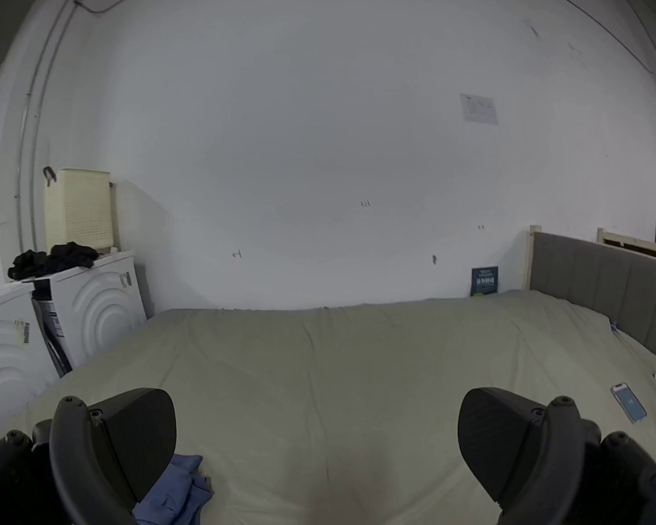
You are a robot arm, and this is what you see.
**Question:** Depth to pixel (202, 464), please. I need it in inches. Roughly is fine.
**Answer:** 13 inches.

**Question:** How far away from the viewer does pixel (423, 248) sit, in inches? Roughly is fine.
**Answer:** 47 inches.

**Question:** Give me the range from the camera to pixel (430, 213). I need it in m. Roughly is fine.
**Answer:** 1.15 meters.

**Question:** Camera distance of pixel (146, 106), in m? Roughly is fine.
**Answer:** 1.06 meters.

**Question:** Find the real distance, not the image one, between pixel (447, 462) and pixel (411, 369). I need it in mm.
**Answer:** 308 millimeters.

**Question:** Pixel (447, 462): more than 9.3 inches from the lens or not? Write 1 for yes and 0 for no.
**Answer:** 1

